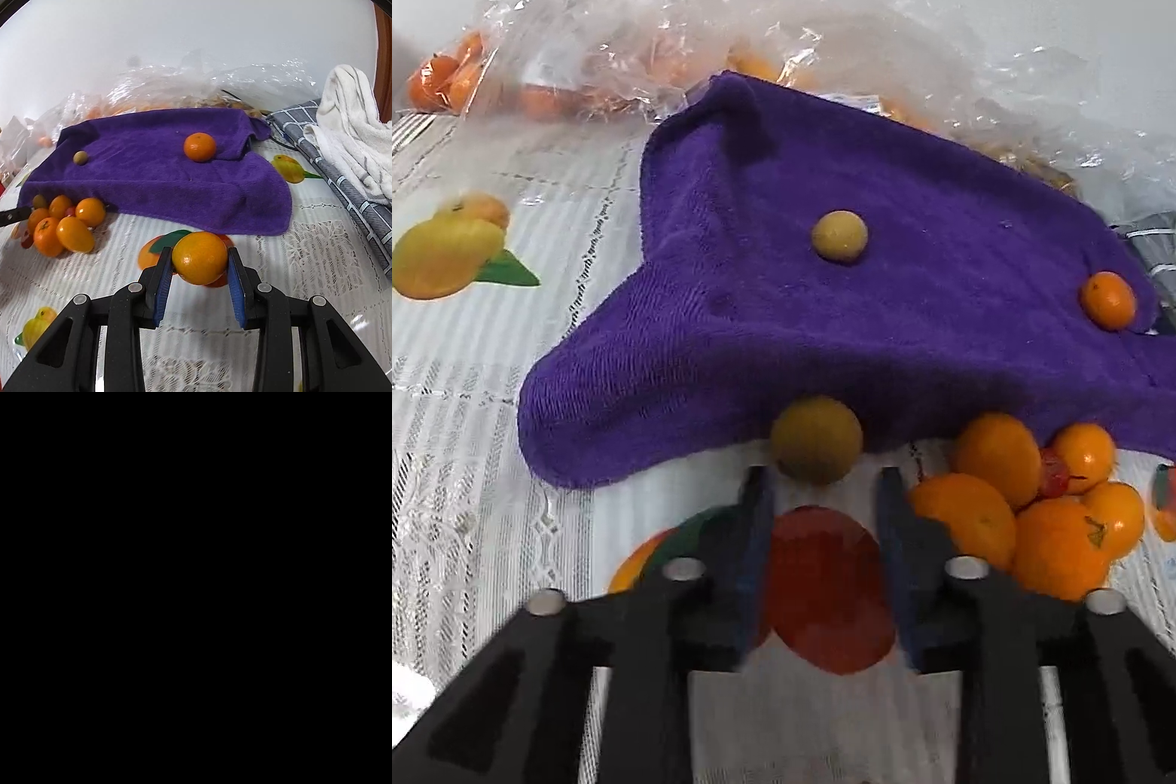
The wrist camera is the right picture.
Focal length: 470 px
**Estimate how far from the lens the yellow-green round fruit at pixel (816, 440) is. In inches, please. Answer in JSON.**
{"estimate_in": 5.1}

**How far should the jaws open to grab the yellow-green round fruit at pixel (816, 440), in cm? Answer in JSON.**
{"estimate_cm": 2.6}

